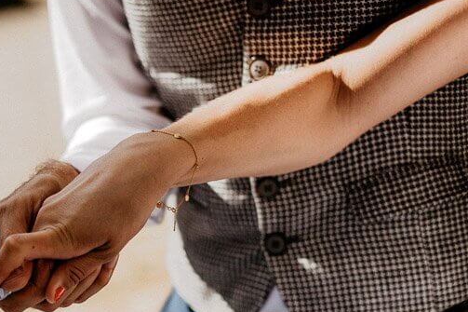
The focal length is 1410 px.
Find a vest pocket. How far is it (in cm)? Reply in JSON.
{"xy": [408, 187], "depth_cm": 113.1}
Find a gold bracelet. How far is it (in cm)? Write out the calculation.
Location: (188, 176)
Edges: (176, 228), (182, 136)
Apparent size = sqrt((182 - 176)**2 + (228 - 136)**2) = 92 px
Real size ~ 6.9 cm
Distance from the camera = focal length * real size / apparent size = 1410 * 6.9 / 92 = 105.8 cm
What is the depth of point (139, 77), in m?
1.252
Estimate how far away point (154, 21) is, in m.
1.167
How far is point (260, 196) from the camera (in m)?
1.156
